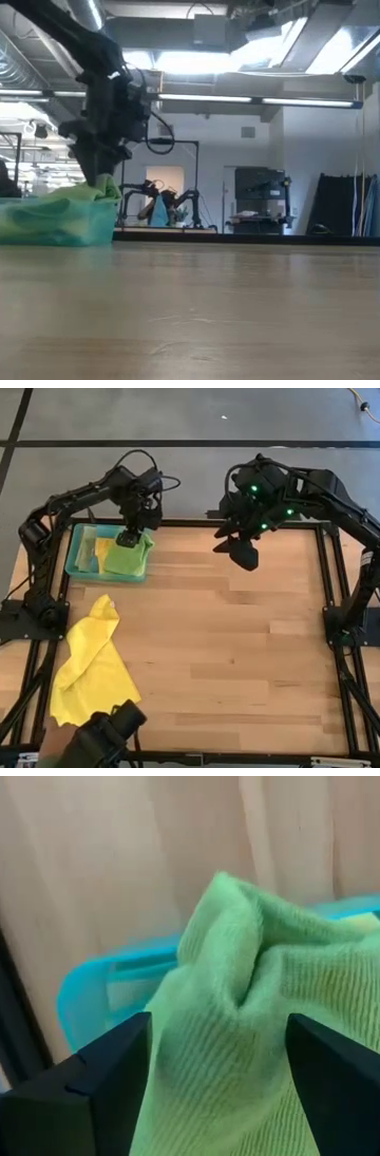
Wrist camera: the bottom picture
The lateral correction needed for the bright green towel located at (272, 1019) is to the right.
